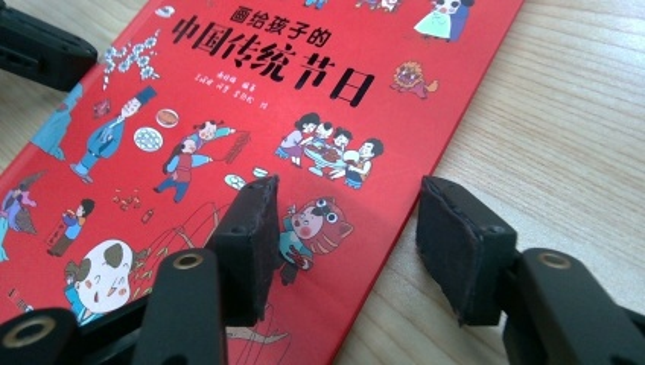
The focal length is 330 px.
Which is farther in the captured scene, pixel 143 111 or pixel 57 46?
pixel 57 46

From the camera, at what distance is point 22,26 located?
16.5 centimetres

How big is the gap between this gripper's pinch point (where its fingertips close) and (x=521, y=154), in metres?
0.061

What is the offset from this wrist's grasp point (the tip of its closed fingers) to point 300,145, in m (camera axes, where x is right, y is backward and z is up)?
(-0.016, -0.001, 0.019)

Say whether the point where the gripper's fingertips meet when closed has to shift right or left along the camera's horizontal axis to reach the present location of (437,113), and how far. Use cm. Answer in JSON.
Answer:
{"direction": "right", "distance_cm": 2.8}

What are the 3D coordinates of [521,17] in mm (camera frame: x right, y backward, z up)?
(79, -129, 65)

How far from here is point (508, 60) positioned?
4.90 inches

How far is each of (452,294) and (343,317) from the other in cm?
3.0

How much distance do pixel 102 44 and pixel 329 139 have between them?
174 millimetres

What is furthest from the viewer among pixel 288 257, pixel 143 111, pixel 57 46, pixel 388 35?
pixel 57 46

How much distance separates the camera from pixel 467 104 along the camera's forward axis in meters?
0.110

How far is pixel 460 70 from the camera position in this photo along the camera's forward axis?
0.110 metres

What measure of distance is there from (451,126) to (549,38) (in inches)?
2.47

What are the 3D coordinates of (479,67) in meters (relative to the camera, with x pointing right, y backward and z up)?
(0.054, -0.112, 0.039)

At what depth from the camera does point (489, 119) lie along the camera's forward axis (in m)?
0.120

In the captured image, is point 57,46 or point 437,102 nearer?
point 437,102

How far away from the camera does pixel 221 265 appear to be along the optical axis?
0.224 ft

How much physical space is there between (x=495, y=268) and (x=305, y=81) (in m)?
0.093

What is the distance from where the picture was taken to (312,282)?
0.093 metres

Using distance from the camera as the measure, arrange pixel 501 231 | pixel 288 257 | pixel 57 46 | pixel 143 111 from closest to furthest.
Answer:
pixel 501 231 → pixel 288 257 → pixel 143 111 → pixel 57 46

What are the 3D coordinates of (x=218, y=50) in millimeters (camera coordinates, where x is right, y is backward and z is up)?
(-48, -153, 61)

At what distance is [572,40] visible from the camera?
4.84 inches

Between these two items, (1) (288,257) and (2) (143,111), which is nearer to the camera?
(1) (288,257)

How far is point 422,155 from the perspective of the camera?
0.101 meters

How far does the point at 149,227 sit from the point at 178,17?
11.7 cm

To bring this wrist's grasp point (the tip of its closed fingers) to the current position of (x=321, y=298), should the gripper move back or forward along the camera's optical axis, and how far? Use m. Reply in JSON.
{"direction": "back", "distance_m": 0.021}

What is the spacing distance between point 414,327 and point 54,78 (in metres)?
0.217
